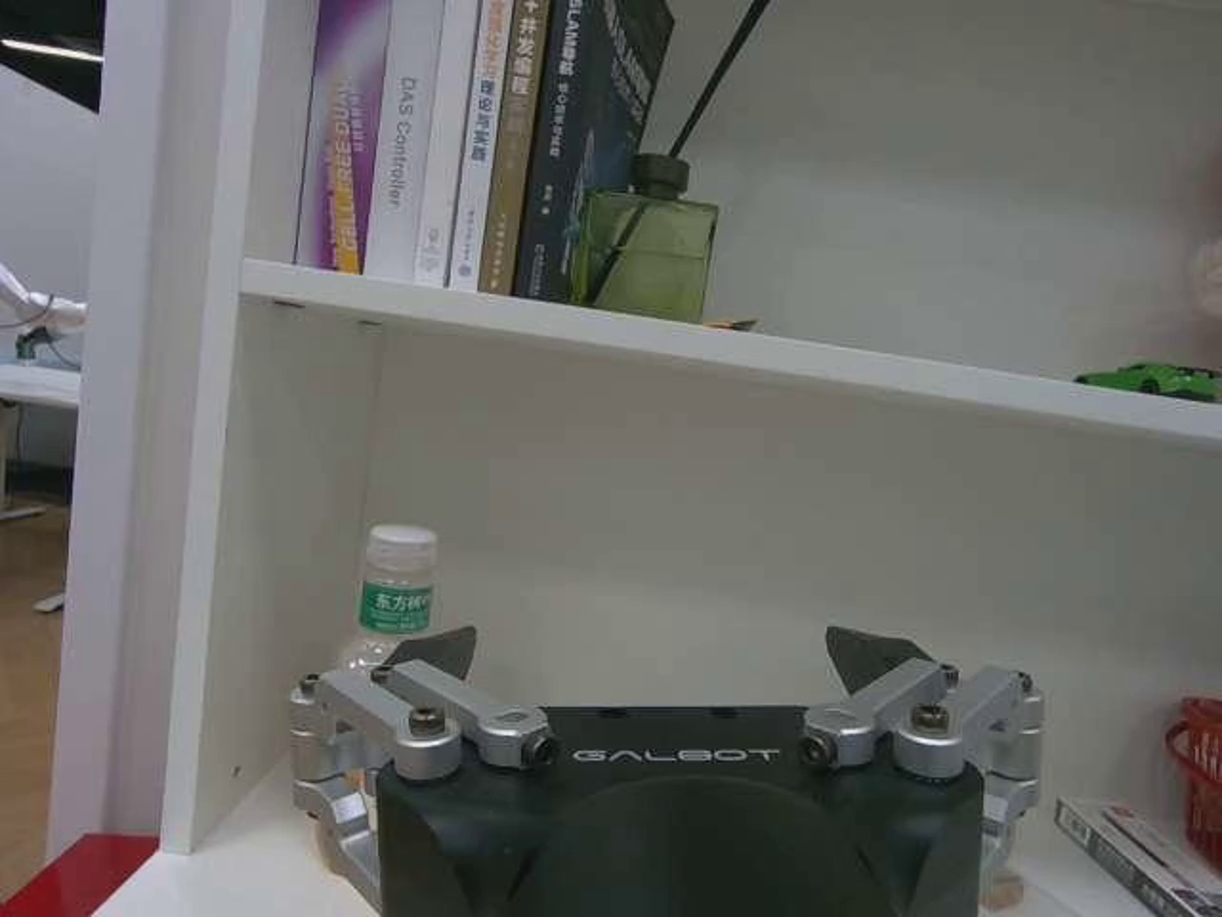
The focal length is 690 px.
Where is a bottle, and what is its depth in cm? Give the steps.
Position in the image: (401, 553)
Opposite edges: (361, 592), (431, 609)
Size in the image = √((431 - 361)² + (609 - 592)²) = 72 px
Physical size ≈ 4.0 cm
Depth = focal length · physical size / size in the image = 690 · 4.0 / 72 = 38.3 cm
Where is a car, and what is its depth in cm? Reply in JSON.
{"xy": [1194, 383], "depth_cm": 37.4}
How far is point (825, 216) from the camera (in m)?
0.542
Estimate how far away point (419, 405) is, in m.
0.562
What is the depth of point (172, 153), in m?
0.556
